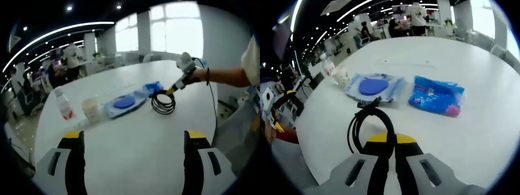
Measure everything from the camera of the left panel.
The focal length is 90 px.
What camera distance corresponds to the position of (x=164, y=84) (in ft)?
1.908

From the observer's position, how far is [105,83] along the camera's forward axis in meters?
0.653

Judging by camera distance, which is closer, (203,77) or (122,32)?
(203,77)

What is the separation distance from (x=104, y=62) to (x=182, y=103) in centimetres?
303.0

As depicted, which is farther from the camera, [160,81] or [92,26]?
[92,26]

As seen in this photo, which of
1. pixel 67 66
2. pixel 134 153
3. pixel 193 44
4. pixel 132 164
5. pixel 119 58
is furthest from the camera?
pixel 119 58

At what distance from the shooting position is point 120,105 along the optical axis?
1.233ft

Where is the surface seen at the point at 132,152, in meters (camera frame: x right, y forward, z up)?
(-0.001, 0.203, -0.160)

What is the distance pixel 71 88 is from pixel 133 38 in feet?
10.612

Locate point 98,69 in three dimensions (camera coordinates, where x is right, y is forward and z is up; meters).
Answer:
(-1.265, 2.812, 0.925)

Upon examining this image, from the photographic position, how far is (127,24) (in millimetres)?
2825

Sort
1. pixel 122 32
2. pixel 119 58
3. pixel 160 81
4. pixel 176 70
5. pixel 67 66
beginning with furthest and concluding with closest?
1. pixel 122 32
2. pixel 119 58
3. pixel 67 66
4. pixel 176 70
5. pixel 160 81

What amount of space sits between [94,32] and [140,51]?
11.984 feet

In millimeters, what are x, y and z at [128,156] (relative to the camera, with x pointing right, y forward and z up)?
(-14, 193, -167)

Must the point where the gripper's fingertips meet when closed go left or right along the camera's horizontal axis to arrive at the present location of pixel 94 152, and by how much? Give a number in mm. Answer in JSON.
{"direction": "left", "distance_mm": 113}

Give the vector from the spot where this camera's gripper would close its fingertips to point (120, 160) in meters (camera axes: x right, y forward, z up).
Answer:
(-0.031, 0.055, -0.125)

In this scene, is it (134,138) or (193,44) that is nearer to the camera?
(134,138)

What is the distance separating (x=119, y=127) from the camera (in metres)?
0.285

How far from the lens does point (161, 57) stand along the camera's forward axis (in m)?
2.434

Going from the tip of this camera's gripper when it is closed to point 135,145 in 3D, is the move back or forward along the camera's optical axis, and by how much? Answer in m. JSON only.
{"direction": "forward", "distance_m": 0.099}

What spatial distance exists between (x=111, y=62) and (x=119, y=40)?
1.691 meters

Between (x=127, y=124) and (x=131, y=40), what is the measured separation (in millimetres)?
3614

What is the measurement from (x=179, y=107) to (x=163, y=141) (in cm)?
20.0

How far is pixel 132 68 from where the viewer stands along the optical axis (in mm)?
1016

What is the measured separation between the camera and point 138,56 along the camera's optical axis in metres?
2.454

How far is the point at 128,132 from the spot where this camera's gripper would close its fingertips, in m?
0.160

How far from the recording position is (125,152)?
0.667 ft
